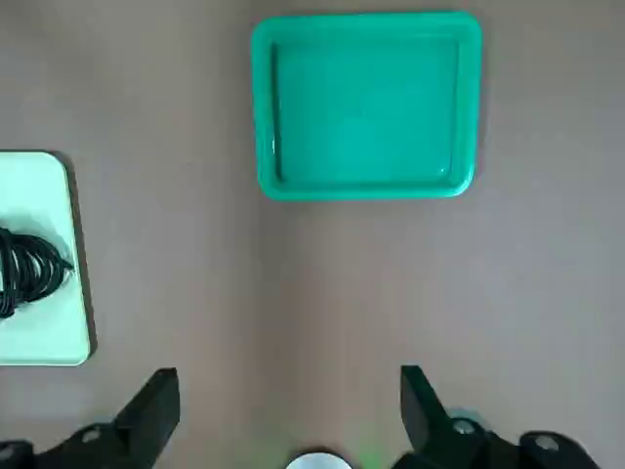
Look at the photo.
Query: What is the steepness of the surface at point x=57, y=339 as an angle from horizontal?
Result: 1°
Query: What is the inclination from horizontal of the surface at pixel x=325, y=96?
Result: 0°
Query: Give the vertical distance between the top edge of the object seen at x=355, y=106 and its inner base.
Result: 2.2 cm
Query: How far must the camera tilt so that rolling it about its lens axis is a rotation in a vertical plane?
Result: 78°
